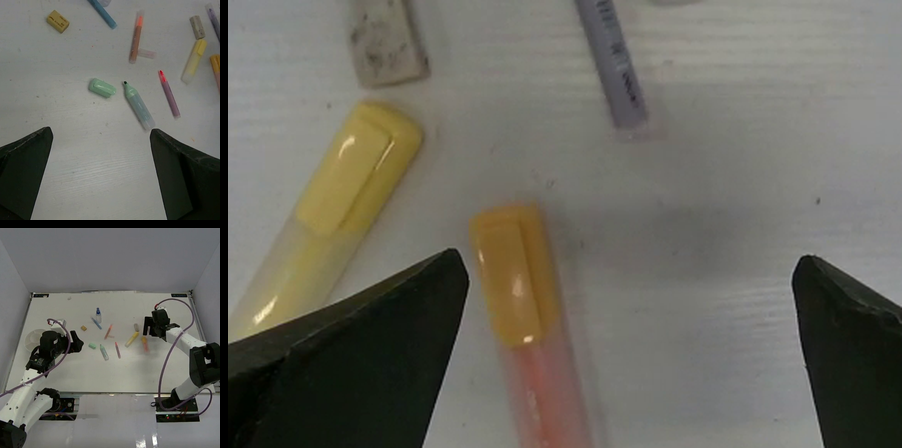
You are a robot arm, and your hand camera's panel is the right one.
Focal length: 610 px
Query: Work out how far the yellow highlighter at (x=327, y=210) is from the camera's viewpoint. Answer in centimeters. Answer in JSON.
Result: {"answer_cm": 19.2}
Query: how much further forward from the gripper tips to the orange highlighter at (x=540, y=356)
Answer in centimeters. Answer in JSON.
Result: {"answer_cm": 0.6}
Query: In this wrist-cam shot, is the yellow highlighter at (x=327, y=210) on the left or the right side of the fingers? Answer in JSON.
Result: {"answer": "left"}
